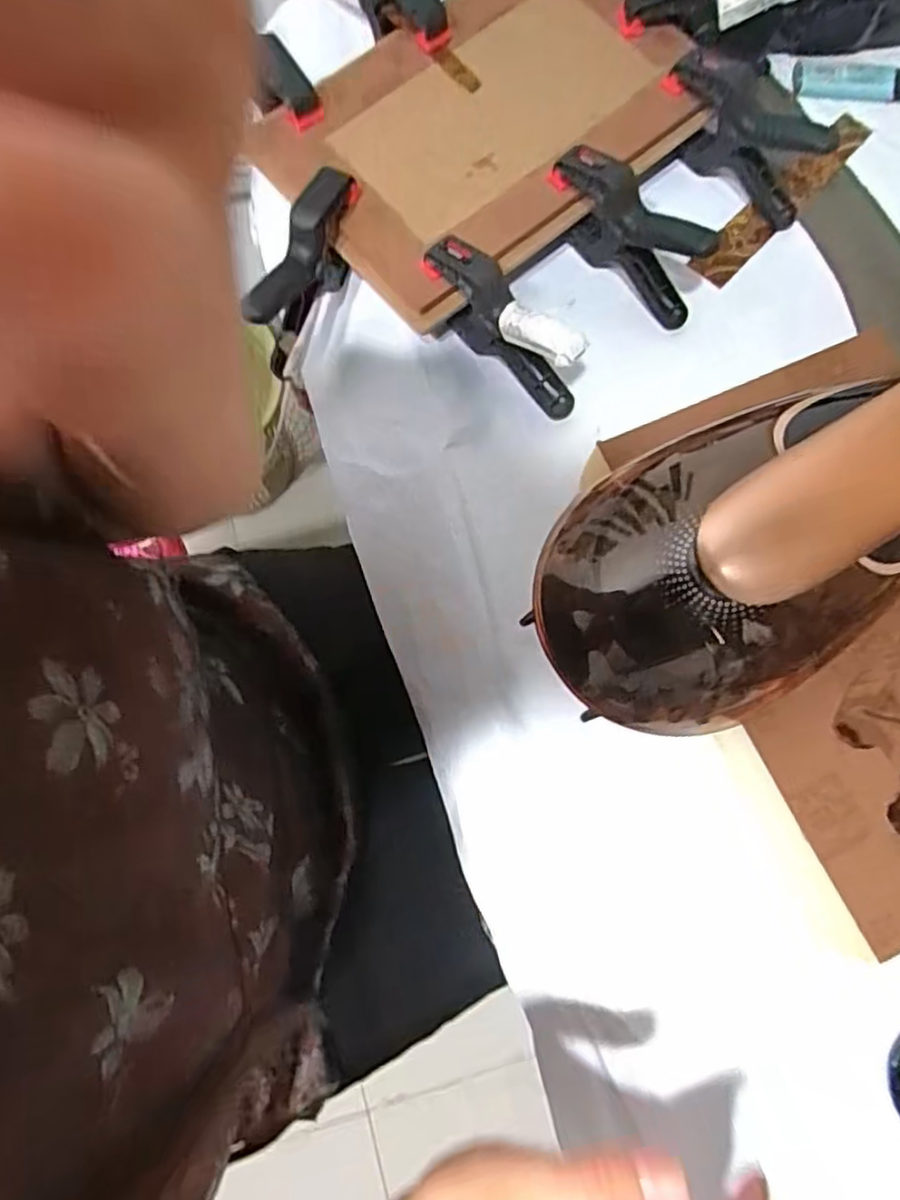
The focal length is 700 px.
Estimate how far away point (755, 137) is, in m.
0.40
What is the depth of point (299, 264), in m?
0.39
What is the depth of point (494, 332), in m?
0.37
